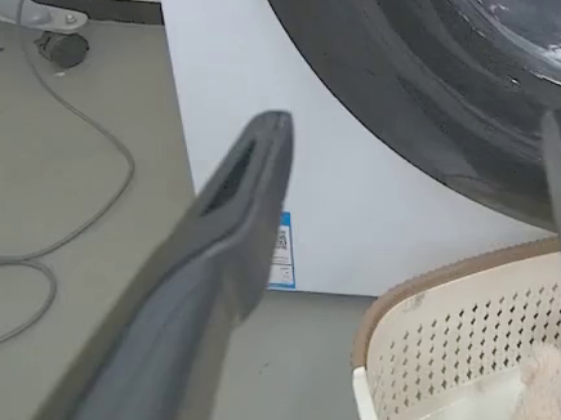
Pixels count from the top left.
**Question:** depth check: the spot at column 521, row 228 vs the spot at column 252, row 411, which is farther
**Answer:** the spot at column 252, row 411

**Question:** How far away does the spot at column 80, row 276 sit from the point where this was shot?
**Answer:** 76.2 centimetres

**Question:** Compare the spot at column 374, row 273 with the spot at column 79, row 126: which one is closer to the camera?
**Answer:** the spot at column 374, row 273

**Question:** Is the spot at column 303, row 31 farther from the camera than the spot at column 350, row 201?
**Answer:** no

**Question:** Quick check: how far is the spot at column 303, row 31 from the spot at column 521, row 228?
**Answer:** 27.1 centimetres

